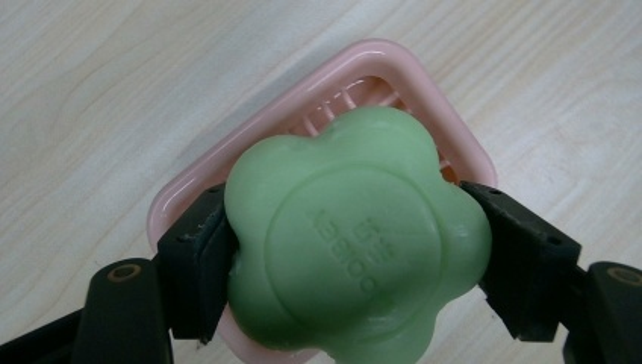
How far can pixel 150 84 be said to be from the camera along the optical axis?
15.0 centimetres

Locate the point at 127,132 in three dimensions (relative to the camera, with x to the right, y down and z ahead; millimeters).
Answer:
(-89, -23, 150)

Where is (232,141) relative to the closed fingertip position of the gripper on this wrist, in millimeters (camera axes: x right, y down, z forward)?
(-43, -23, 10)

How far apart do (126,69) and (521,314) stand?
6.84 inches

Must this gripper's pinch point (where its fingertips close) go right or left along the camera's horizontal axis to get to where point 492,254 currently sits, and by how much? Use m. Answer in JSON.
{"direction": "right", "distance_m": 0.033}

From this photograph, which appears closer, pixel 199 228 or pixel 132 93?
pixel 199 228

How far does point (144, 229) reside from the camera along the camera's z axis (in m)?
0.152

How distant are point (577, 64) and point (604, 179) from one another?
58 mm

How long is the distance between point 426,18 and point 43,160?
0.189 meters

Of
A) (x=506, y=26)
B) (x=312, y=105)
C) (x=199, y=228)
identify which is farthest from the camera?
(x=506, y=26)

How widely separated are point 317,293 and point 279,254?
0.46 inches

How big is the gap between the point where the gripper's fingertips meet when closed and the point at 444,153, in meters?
0.051

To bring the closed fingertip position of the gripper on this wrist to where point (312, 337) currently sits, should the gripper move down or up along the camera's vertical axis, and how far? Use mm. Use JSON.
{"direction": "down", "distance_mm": 27}

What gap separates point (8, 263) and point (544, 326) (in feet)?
0.681

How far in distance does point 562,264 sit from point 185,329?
0.260 feet

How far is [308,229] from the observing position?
0.230ft

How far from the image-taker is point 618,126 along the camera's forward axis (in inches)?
6.30

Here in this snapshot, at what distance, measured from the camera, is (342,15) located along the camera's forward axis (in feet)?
0.499

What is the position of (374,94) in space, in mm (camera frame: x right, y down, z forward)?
(24, -39, 146)

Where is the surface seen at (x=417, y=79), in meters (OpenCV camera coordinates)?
(0.037, -0.039, 0.126)

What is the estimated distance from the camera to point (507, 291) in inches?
3.00

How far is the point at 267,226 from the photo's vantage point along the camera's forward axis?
7.1 cm

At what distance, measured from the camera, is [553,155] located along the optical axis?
0.159 metres

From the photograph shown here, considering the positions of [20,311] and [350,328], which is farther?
[20,311]

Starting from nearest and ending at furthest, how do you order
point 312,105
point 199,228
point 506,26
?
point 199,228 < point 312,105 < point 506,26

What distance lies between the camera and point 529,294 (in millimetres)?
70

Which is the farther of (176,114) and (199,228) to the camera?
(176,114)
